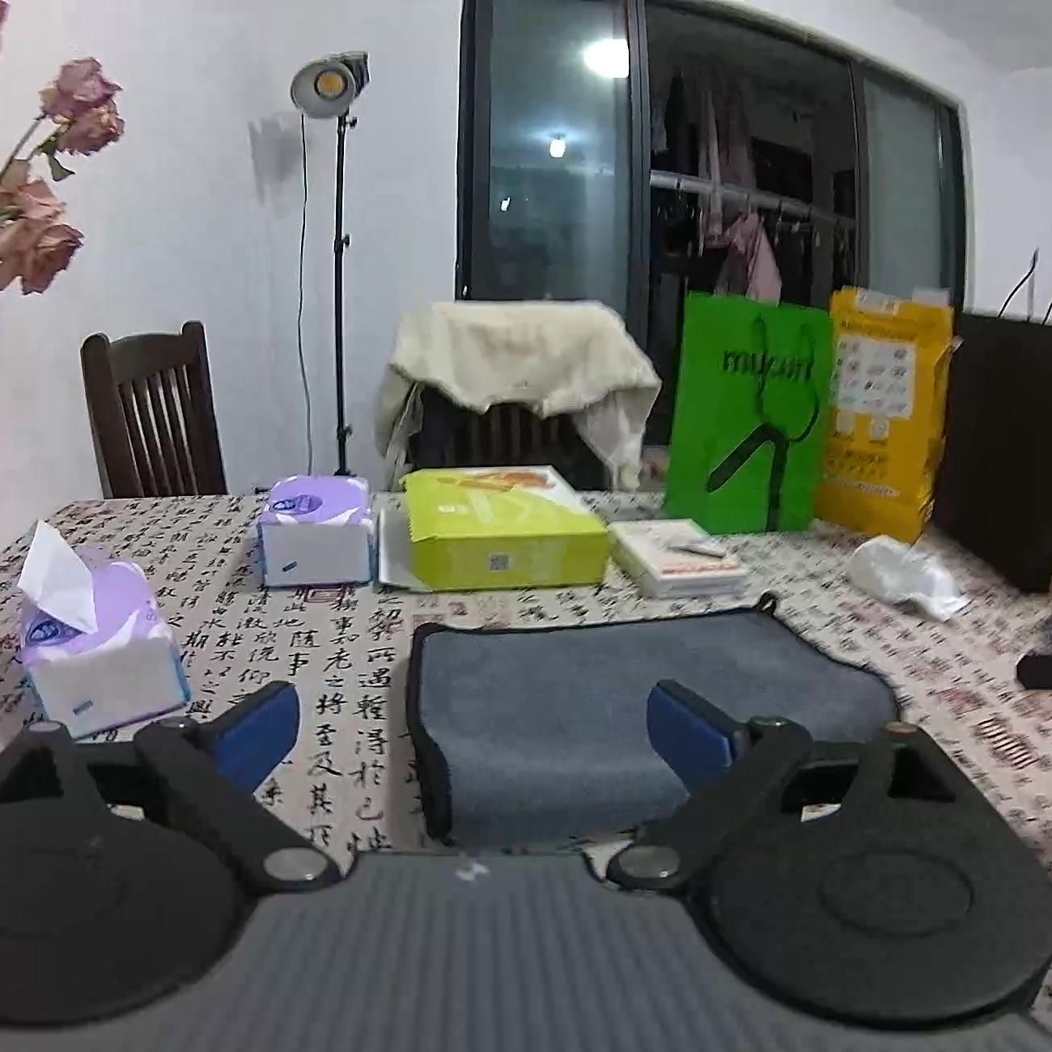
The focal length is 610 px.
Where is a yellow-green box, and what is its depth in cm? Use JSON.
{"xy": [502, 527], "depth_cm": 51.6}
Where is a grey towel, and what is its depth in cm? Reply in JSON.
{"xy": [607, 695], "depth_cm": 35.3}
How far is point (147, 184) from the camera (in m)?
0.847
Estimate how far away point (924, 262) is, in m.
1.953
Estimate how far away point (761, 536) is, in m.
0.652
